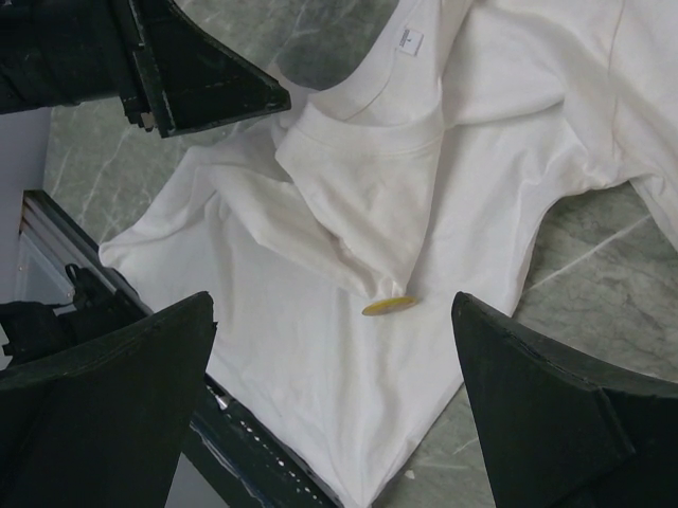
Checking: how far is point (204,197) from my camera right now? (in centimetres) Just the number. 44.5
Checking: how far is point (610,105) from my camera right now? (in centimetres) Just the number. 23.3
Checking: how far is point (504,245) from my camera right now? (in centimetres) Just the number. 28.9
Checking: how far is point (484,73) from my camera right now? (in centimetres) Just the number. 27.9
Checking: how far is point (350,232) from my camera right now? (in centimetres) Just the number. 30.9
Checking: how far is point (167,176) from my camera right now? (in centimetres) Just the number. 48.2
